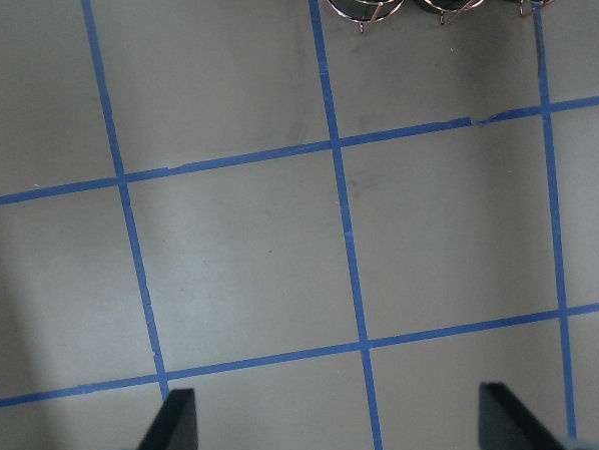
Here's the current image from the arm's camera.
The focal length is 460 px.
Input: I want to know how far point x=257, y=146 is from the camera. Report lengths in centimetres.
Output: 51.6 cm
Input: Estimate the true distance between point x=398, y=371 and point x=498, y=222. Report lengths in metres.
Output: 0.210 m
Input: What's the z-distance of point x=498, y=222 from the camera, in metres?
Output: 0.529 m
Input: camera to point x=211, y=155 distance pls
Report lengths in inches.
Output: 20.4 in
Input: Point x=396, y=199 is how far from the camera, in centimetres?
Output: 52.5 cm
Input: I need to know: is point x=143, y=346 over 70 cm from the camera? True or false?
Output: False
